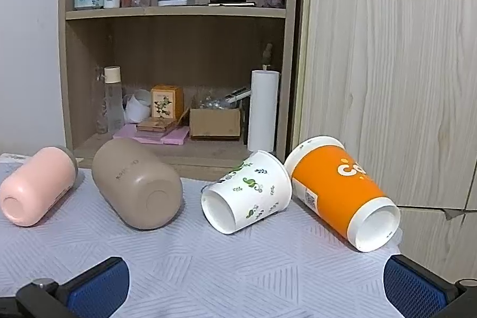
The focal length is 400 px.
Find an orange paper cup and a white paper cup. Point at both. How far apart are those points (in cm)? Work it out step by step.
Orange paper cup: at (328, 179), depth ≈ 42.3 cm
White paper cup: at (254, 191), depth ≈ 40.7 cm
Difference across the image ≈ 8.1 cm
Depth difference = 42.3 − 40.7 = 1.6 cm
Distance = √(difference across the image² + depth difference²) = √(8.1² + 1.6²) = 8.3 cm
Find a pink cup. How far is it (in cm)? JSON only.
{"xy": [36, 186], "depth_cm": 38.3}
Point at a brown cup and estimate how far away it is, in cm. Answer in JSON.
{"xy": [142, 189], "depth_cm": 38.1}
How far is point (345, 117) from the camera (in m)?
0.72
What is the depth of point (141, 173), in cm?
38.3
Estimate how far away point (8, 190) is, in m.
0.37
